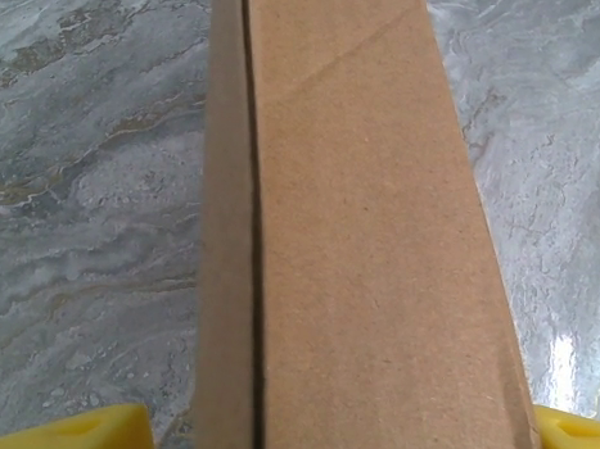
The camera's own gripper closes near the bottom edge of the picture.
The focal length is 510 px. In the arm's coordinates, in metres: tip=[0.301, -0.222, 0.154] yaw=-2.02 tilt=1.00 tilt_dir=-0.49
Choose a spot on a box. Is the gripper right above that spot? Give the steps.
Box: pixel (362, 411)
Where the gripper would land: (326, 433)
Offset right in the picture ≈ 0.004 m
Offset up in the picture ≈ 0.000 m
Picture right, in the arm's axes = (cos(yaw), sin(yaw)) = (cos(-2.02), sin(-2.02)) = (-0.434, -0.901)
Picture up, in the arm's axes = (-sin(yaw), cos(yaw)) = (0.901, -0.434)
Move = offset right · picture right + offset up · picture up = 0.004 · (-0.434, -0.901) + 0.000 · (0.901, -0.434) = (-0.002, -0.004) m
New position = tip + move = (0.301, -0.222) + (-0.002, -0.004) = (0.299, -0.226) m
Length of the move = √((-0.002)² + (-0.004)²) = 0.004 m
Lined up (within 0.02 m)? 0.004 < 0.02, so yes
